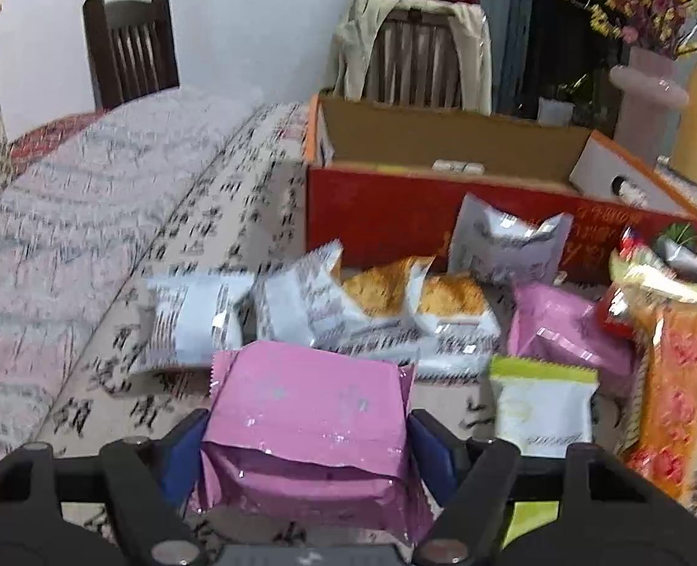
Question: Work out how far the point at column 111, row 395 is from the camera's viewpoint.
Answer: Close to 20 centimeters.

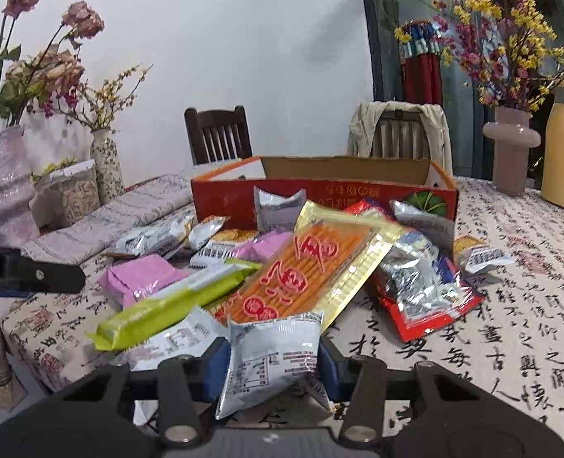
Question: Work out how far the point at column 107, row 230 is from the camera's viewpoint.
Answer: Close to 46 centimeters.

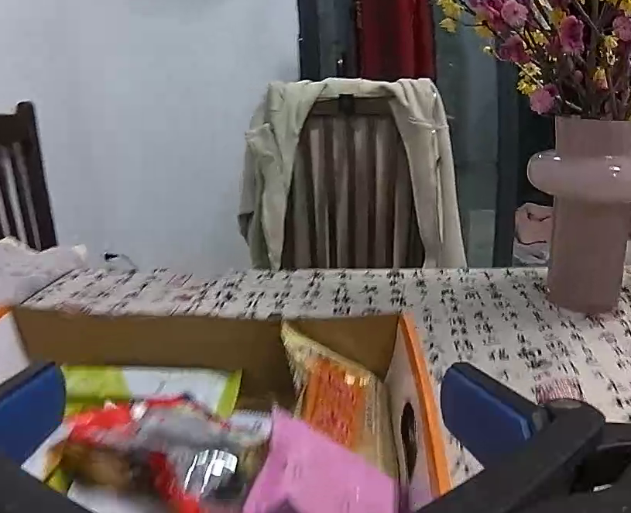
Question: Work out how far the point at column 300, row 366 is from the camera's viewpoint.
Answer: Close to 37 centimeters.

